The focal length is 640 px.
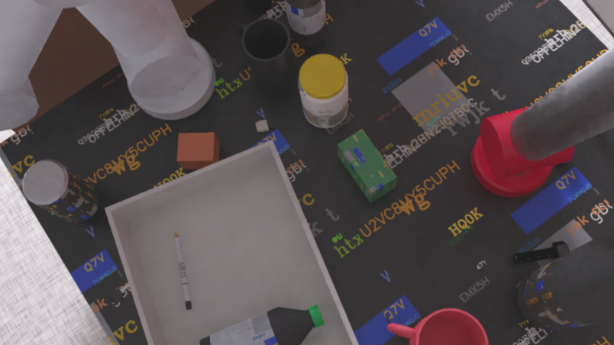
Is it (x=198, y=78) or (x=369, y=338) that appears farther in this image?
(x=198, y=78)

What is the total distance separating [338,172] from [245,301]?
241 millimetres

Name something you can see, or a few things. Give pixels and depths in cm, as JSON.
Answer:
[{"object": "plug", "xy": [264, 125], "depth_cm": 100.5}, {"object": "pencil", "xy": [182, 272], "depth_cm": 94.2}, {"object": "bolt", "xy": [542, 253], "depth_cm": 90.8}, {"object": "mug", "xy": [446, 342], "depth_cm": 89.5}]

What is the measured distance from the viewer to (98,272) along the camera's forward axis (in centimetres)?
96.2

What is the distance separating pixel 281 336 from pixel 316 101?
12.94 inches

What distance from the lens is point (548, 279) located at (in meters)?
0.77

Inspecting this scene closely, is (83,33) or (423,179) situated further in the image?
(83,33)

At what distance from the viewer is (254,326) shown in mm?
861

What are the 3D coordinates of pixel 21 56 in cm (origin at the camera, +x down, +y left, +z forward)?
(-15.3, 37.4, 83.6)

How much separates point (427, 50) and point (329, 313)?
0.45 metres

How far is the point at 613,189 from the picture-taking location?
0.95 m

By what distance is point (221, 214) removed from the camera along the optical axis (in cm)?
97.3

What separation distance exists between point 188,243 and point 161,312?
10.9 centimetres

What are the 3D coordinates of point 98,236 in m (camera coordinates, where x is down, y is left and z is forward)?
(0.098, 0.322, 0.979)

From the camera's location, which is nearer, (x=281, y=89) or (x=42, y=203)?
(x=42, y=203)

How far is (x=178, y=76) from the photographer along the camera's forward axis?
92.7 centimetres

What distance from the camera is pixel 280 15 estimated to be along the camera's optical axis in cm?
107.0

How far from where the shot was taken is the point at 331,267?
94.1cm
